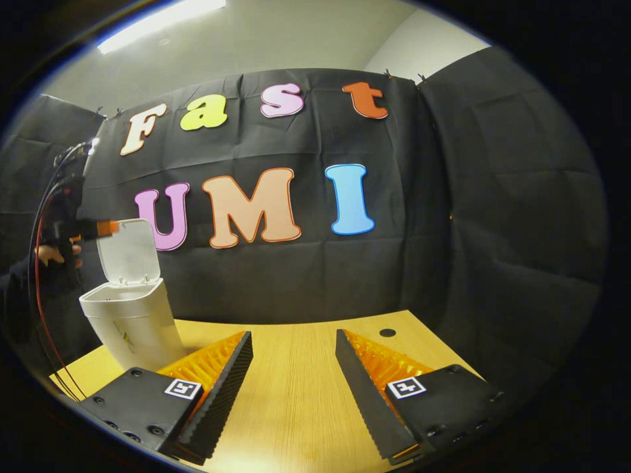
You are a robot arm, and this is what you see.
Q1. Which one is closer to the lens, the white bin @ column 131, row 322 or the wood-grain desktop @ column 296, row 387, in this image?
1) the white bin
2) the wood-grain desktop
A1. 1)

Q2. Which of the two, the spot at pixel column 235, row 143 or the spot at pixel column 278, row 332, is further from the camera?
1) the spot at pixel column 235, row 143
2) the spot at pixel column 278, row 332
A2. 1)

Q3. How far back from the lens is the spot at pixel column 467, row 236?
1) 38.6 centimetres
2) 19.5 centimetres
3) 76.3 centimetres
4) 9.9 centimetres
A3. 3)

